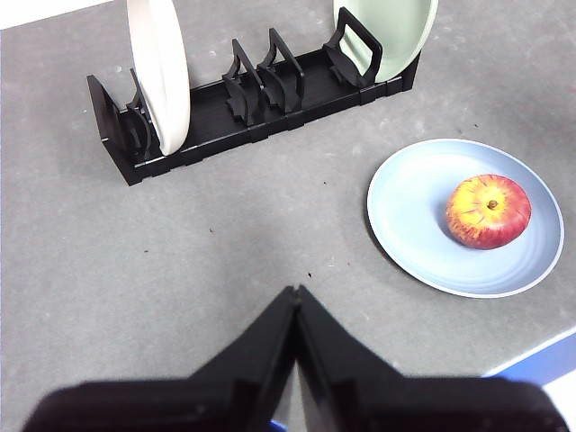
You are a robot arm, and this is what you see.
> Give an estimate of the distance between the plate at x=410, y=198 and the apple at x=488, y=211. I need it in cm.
9.1cm
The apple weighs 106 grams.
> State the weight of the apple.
The apple weighs 106 grams.
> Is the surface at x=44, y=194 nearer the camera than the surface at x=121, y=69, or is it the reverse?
the surface at x=44, y=194
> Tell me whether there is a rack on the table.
Yes, there is.
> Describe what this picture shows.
A dark gripper reaches over a grey surface holding a light blue plate with a red and yellow apple on it, near a black rack with dishes in it.
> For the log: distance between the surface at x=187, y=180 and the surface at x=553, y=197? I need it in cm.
41.2cm
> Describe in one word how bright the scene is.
Bright
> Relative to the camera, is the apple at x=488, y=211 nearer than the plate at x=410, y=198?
yes
